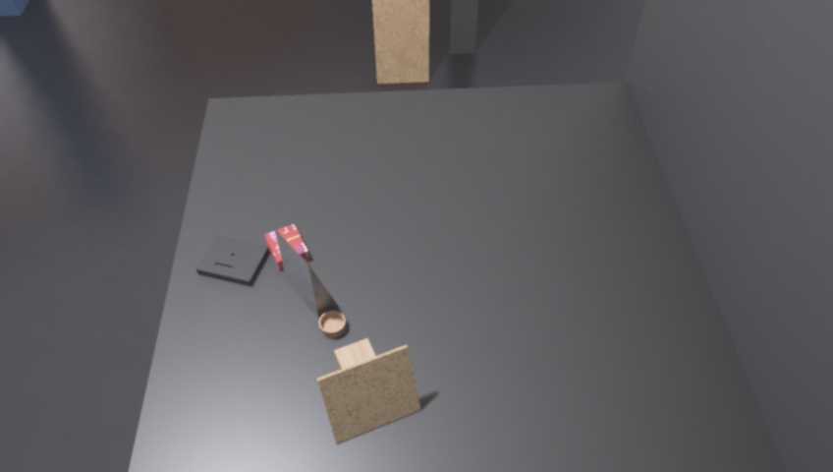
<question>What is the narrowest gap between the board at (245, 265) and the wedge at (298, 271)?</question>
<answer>1.9 in.</answer>
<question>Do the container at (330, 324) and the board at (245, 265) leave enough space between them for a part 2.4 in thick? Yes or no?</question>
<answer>Yes.</answer>
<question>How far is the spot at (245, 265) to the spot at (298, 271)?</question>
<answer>4.9 in.</answer>
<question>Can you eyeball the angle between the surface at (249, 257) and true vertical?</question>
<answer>90 deg.</answer>
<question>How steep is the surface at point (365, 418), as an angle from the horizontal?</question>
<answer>66 deg.</answer>
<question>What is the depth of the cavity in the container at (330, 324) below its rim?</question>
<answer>0.5 in.</answer>
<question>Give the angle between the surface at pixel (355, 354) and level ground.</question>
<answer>0 deg.</answer>
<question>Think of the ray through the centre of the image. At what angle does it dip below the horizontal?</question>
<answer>49 deg.</answer>
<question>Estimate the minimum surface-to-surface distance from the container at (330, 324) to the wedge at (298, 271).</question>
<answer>0.3 in.</answer>
